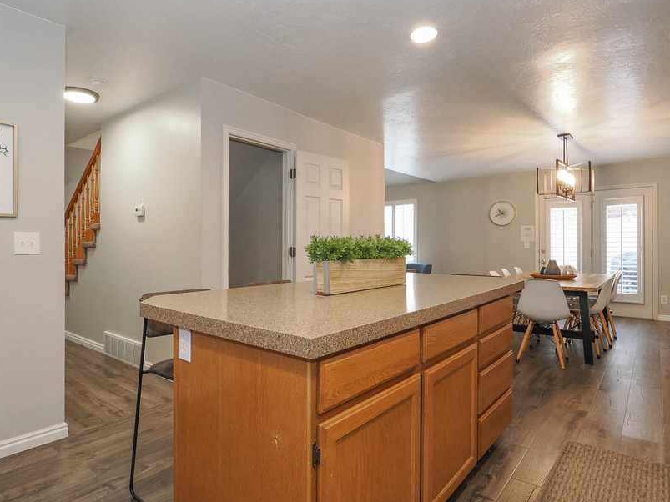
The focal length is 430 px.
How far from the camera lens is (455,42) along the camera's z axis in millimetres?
2829

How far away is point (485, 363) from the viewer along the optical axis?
6.95ft

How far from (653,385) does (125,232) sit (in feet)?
15.2

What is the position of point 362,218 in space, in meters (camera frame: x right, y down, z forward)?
(0.31, -0.39, 5.17)

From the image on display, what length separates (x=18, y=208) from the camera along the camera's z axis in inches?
87.2

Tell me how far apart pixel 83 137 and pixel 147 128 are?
5.94 feet

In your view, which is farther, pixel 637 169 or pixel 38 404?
pixel 637 169

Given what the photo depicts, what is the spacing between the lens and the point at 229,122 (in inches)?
137

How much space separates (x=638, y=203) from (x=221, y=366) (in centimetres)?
755

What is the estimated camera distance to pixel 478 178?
8.45m

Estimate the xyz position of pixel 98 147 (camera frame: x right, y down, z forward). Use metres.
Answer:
(-2.49, -1.09, 4.34)

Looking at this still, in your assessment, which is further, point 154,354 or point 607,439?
point 154,354

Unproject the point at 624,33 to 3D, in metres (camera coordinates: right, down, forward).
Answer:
(1.77, -1.34, 2.77)

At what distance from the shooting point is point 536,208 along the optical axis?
7.82 metres

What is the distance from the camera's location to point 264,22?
2.49m

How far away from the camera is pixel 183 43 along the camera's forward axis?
2698 mm

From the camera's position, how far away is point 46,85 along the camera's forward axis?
91.6 inches

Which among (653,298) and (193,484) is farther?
(653,298)

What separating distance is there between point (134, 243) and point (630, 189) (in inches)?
280

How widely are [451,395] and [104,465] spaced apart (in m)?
1.72

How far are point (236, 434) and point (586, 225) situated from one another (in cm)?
752

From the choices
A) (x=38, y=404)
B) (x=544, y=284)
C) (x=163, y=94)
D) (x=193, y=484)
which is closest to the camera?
(x=193, y=484)

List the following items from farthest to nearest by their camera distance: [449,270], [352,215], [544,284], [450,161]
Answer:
[449,270] > [450,161] > [352,215] > [544,284]
